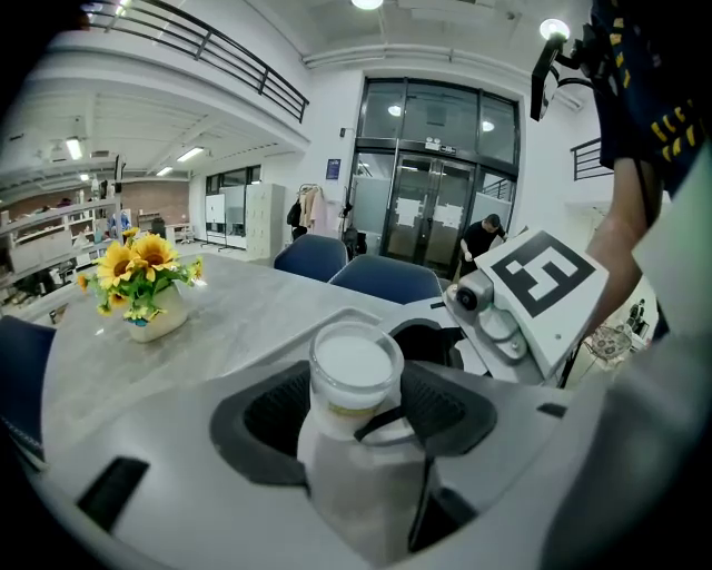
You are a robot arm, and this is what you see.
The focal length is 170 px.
Between the surface at <399, 140> and the surface at <206, 320>, the one more in the foreground is the surface at <206, 320>.
Between the surface at <431, 183> and the surface at <275, 334>, the one more in the foreground is the surface at <275, 334>.
In this image, the depth of the surface at <320, 143> is roughly 3.00 metres.
A straight line from the surface at <439, 168> to the surface at <444, 202> would be 0.70 metres long.
The distance from the camera to the surface at <439, 168> is 2.81 metres.
